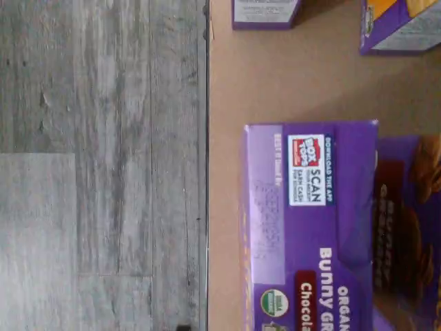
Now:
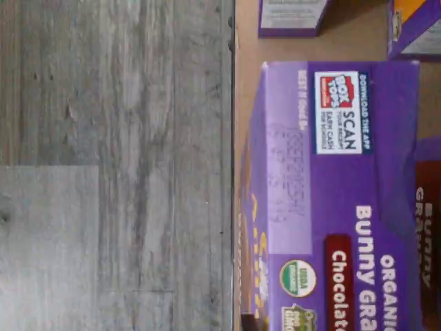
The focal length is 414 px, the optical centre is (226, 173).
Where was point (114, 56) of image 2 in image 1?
[88, 41]
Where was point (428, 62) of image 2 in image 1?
[399, 56]
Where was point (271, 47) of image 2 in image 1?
[246, 39]
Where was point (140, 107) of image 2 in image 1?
[116, 94]
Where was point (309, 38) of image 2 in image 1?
[283, 30]
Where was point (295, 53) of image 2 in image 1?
[269, 45]
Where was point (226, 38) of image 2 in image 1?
[201, 27]
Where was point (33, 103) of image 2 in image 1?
[6, 89]
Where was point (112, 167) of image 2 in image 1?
[89, 154]
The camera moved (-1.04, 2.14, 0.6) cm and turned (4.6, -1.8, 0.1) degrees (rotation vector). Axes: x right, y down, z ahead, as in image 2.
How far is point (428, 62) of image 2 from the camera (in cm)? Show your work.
Same point in image 1: (399, 56)
Lens distortion: small
Corrected for the turn = (399, 56) rotated by (-4.6, 1.8, -0.1) degrees = (411, 90)
Parallax in y = 90 − 62 = 28 px
Pixels from centre = 90 − 173 = -83 px
Depth = (focal length × move down − pixels from centre × move ahead) ÷ parallax = (414 × 2.14 − (-83) × 0.6) ÷ 28 = (885.96 − (-49.8)) ÷ 28 = 935.76 ÷ 28 = 33.4 cm
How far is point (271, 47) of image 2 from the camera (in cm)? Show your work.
Same point in image 1: (246, 39)
Lens distortion: small
Corrected for the turn = (246, 39) rotated by (-4.6, 1.8, -0.1) degrees = (258, 75)
Parallax in y = 75 − 47 = 28 px
Pixels from centre = 75 − 173 = -98 px
Depth = (focal length × move down − pixels from centre × move ahead) ÷ parallax = (414 × 2.14 − (-98) × 0.6) ÷ 28 = (885.96 − (-58.8)) ÷ 28 = 944.76 ÷ 28 = 33.7 cm
